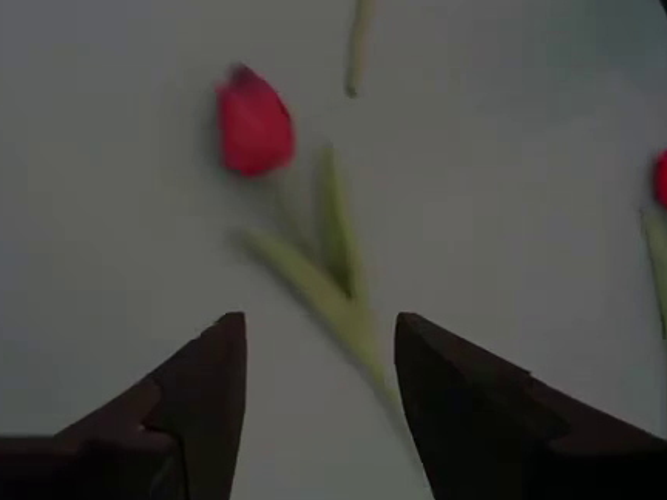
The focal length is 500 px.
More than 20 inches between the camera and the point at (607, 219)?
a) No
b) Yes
a
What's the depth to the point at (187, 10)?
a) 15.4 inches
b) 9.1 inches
b
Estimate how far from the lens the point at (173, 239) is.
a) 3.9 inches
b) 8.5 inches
b
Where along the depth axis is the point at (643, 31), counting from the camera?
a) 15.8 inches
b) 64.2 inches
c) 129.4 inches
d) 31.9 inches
a
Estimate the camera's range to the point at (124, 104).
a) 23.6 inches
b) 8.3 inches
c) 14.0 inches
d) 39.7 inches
b
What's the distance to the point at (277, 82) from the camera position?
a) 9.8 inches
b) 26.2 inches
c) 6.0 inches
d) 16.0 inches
a
